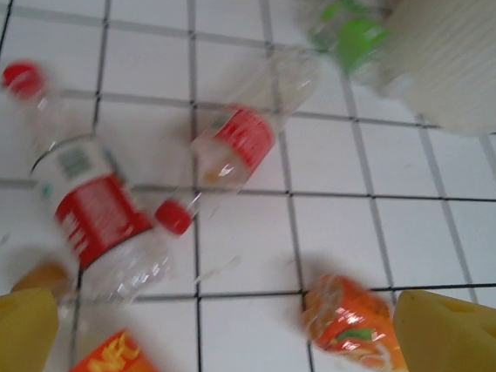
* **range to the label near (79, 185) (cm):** 25
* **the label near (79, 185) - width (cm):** 5
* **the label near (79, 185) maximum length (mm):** 88
